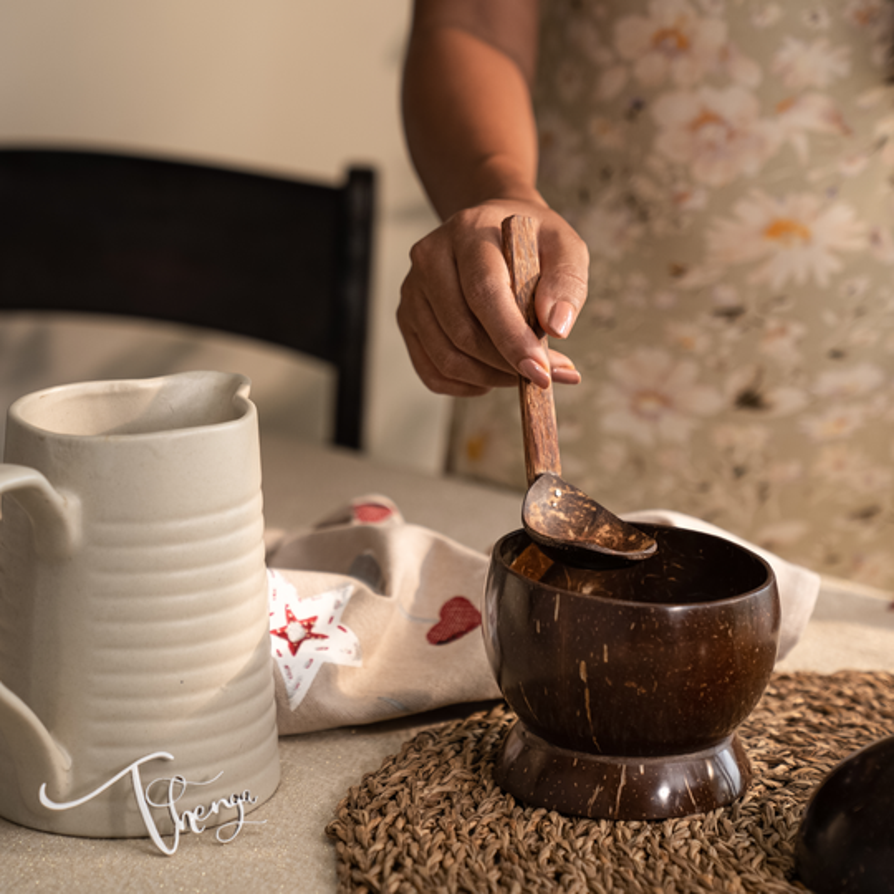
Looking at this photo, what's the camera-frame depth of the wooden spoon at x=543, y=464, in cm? 69 centimeters
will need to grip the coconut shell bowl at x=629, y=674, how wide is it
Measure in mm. 131 millimeters
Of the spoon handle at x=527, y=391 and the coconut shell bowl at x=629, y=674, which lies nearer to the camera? The coconut shell bowl
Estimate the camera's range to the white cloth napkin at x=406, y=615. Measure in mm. 742 millimeters
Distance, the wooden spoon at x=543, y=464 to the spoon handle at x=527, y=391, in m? 0.04 meters
